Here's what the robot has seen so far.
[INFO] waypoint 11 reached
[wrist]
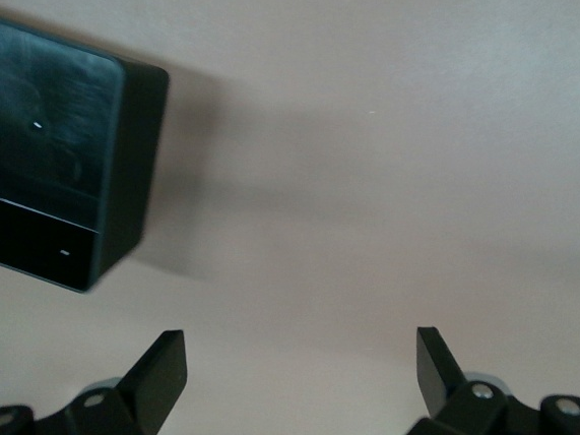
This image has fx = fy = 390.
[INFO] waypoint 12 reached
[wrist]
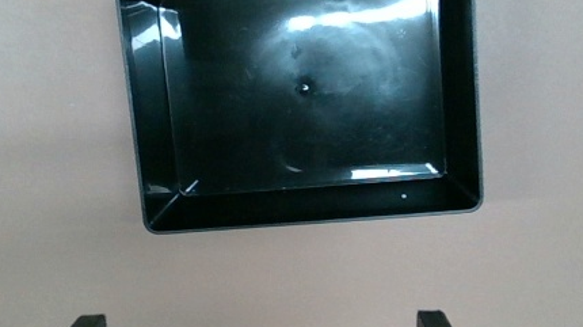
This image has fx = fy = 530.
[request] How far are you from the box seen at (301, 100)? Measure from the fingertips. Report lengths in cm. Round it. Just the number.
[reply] 43
